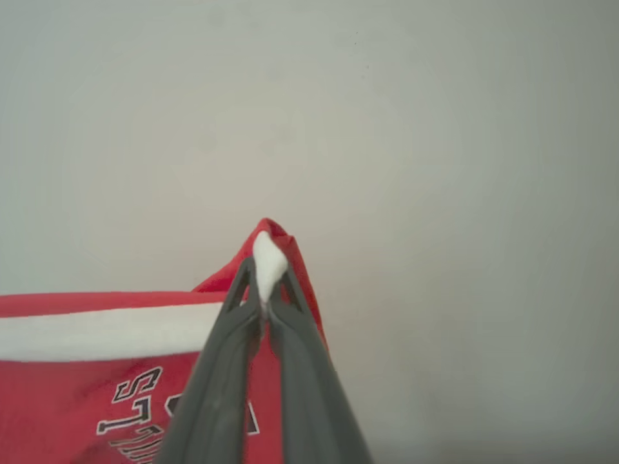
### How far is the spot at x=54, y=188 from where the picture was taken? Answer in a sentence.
In this image, the depth of the spot at x=54, y=188 is roughly 38.7 centimeters.

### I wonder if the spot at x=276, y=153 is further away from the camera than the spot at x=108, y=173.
no

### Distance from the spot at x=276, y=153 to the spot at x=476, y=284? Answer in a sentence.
The distance from the spot at x=476, y=284 to the spot at x=276, y=153 is 24.1 centimeters.

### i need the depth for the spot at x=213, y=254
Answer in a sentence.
The picture puts the spot at x=213, y=254 at a depth of 35.0 centimeters.

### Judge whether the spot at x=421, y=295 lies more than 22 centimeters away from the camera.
yes

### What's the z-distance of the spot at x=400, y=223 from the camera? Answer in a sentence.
From where the picture was taken, the spot at x=400, y=223 is about 31.9 centimeters away.

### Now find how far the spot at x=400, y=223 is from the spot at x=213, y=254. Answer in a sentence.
The 3D distance between the spot at x=213, y=254 and the spot at x=400, y=223 comes to 20.2 centimeters.

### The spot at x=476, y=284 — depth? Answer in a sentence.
Relative to the camera, the spot at x=476, y=284 sits at a depth of 33.6 centimeters.

